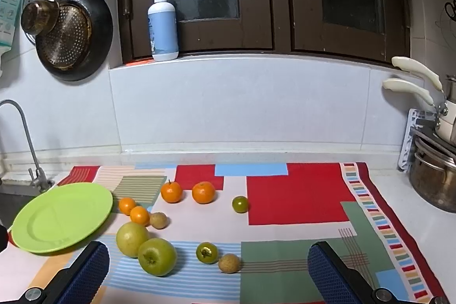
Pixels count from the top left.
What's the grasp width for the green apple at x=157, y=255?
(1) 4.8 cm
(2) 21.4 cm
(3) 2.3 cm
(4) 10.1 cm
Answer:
1
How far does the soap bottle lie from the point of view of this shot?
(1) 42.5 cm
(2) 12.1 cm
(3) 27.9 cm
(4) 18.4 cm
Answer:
1
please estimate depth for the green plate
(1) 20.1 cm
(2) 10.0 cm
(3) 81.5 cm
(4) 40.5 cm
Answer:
4
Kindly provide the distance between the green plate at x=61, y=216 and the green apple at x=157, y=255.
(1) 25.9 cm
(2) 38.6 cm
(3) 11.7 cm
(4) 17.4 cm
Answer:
1
